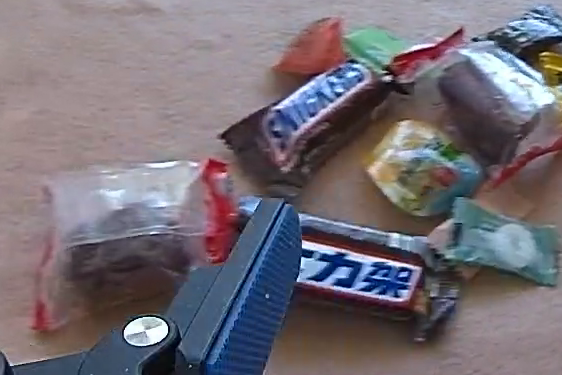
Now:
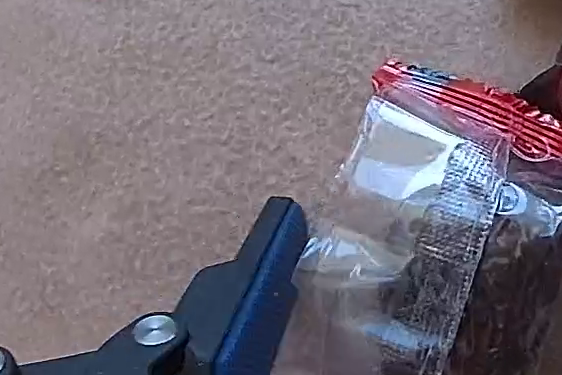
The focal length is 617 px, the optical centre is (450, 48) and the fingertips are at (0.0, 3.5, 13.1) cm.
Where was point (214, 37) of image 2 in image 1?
[119, 48]
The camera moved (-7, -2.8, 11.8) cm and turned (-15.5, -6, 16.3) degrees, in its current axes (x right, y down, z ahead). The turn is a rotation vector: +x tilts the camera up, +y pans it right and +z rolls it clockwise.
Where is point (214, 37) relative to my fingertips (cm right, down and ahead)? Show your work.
In image 1: (119, 48)
Lens distortion: too large to triangulate
Estimated depth ≈ 15.0 cm
Right of the camera ≈ -6.0 cm
Down from the camera ≈ -0.3 cm
Offset = (right, down, depth) - fingertips = (-6.0, -0.3, 15.0) - (0.0, 3.5, 13.1) = (-6.0, -3.8, 1.9) cm
If I closed now, would that point be between the fingertips? no
